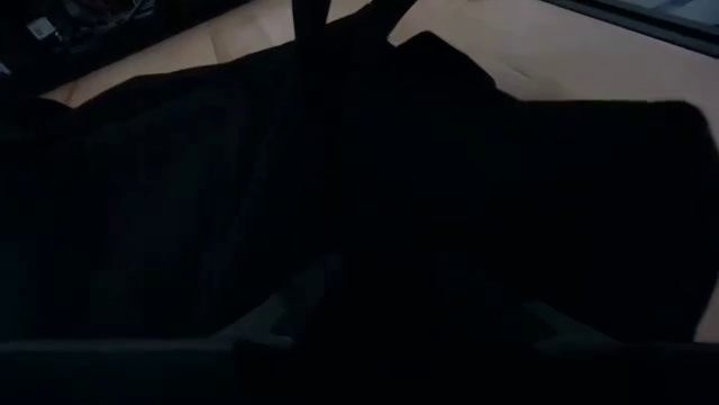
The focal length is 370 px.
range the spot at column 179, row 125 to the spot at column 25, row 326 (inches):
4.6
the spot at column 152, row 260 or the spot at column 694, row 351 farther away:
spot at column 152, row 260
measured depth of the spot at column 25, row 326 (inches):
5.6
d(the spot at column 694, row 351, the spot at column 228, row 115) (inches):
8.1
